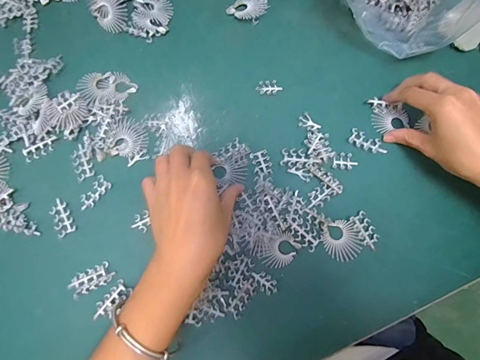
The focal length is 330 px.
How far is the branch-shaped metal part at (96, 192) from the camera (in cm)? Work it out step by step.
Opposite edges: (108, 181), (81, 210)
Actual span ≈ 4.1 cm
Span in pixels = √((108 - 81)² + (210 - 181)²) = 40 px
Depth = focal length · actual span / span in pixels = 330 · 4.1 / 40 = 33.8 cm
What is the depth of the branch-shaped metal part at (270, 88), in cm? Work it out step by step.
Opposite edges: (255, 89), (282, 87)
Actual span ≈ 3.1 cm
Span in pixels = √((282 - 255)² + (89 - 87)²) = 27 px
Depth = focal length · actual span / span in pixels = 330 · 3.1 / 27 = 37.9 cm
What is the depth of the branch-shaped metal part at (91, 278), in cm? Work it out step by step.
Opposite edges: (72, 292), (115, 271)
Actual span ≈ 4.7 cm
Span in pixels = √((115 - 72)² + (292 - 271)²) = 48 px
Depth = focal length · actual span / span in pixels = 330 · 4.7 / 48 = 32.3 cm
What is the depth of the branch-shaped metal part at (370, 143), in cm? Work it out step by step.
Opposite edges: (350, 134), (387, 152)
Actual span ≈ 4.5 cm
Span in pixels = √((387 - 350)² + (152 - 134)²) = 41 px
Depth = focal length · actual span / span in pixels = 330 · 4.5 / 41 = 36.2 cm
